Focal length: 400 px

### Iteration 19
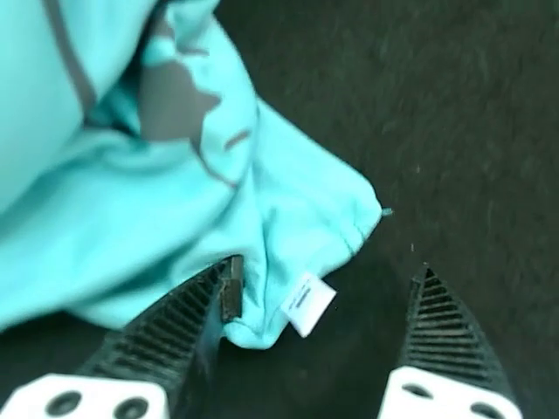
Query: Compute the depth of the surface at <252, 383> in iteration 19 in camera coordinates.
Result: approximately 4.8 inches
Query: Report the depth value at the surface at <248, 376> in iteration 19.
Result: approximately 4.8 inches

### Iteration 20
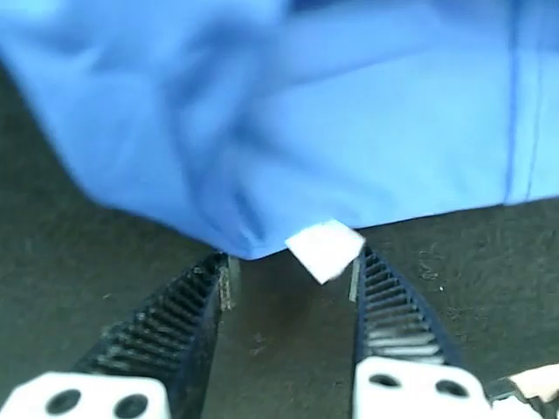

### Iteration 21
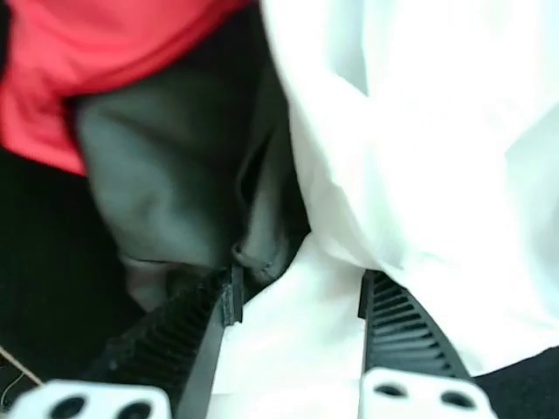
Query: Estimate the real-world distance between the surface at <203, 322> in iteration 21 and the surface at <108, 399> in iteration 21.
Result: approximately 1.3 inches
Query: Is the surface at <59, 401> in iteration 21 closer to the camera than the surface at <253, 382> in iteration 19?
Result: yes
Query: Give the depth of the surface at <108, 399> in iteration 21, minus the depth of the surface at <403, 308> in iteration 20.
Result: -1.1 inches
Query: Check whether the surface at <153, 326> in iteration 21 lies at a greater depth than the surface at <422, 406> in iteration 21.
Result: yes
